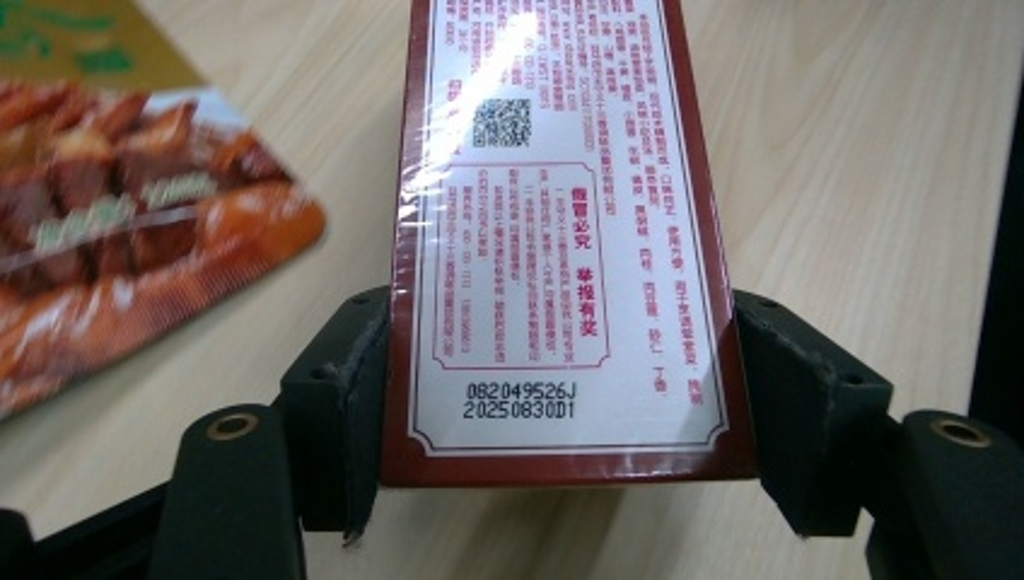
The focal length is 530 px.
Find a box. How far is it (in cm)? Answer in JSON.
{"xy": [566, 383], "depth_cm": 7.8}
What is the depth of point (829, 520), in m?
0.07
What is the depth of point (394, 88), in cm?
17.2
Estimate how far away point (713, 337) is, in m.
0.08
